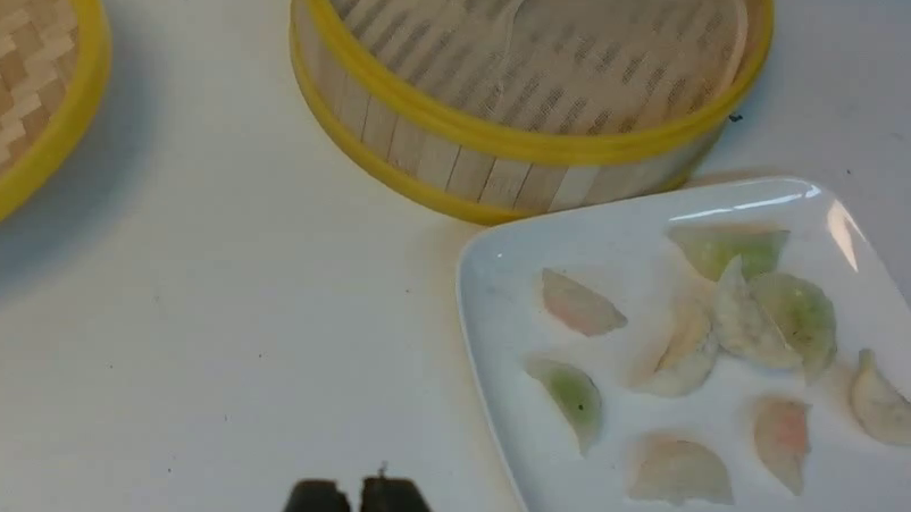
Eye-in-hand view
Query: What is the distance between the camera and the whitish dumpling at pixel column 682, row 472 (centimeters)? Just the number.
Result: 48
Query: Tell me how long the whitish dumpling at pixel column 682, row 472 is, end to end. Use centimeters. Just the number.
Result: 4
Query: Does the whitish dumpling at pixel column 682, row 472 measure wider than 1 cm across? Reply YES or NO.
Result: YES
